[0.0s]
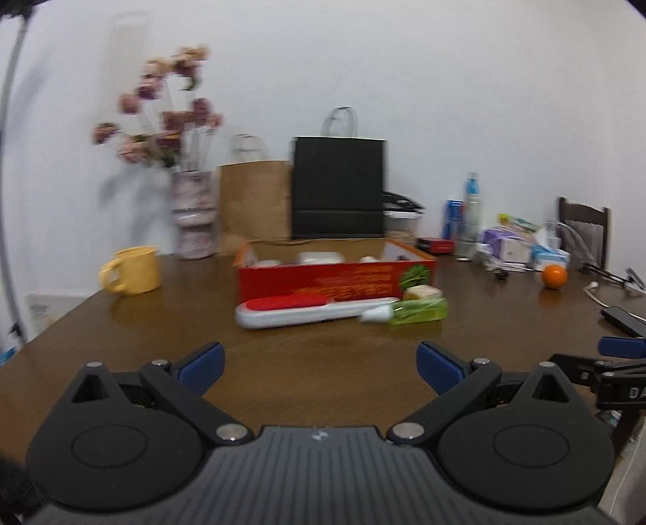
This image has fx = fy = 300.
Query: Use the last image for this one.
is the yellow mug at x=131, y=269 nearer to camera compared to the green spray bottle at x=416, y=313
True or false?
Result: false
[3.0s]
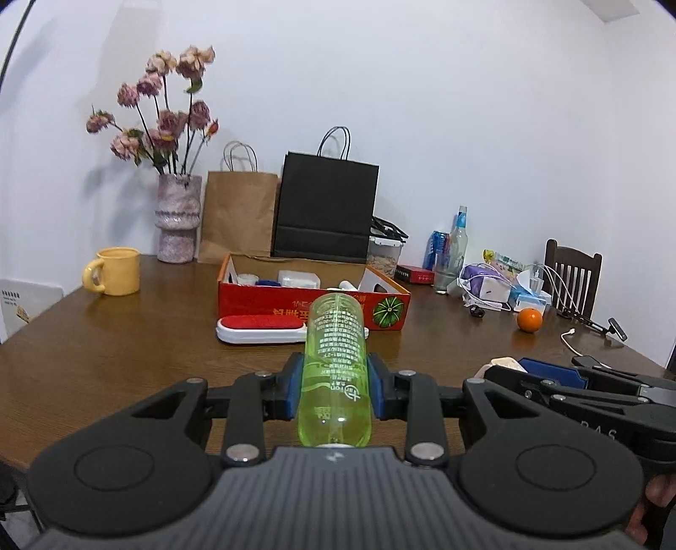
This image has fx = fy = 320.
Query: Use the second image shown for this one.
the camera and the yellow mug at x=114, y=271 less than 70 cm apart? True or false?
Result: true
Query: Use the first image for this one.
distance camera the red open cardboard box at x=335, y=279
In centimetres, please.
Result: 46.4 cm
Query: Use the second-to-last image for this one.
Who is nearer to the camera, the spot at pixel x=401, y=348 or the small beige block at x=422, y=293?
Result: the spot at pixel x=401, y=348
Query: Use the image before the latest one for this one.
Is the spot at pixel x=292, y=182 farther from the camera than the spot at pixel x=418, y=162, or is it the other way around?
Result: the spot at pixel x=418, y=162
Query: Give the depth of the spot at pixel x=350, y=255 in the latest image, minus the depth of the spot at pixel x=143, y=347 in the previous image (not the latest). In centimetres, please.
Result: 53.8 cm
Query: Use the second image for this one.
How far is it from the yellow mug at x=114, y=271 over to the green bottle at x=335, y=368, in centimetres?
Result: 55.5 cm
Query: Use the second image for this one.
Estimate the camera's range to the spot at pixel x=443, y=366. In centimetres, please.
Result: 45.2 cm
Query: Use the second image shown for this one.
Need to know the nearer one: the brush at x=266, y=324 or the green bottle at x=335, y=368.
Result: the green bottle
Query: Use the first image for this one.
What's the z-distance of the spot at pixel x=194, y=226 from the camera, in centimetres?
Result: 76.3 cm
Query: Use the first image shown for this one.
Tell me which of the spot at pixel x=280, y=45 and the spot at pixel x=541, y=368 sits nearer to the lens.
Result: the spot at pixel x=541, y=368
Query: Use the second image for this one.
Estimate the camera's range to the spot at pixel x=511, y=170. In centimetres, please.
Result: 100.9 cm
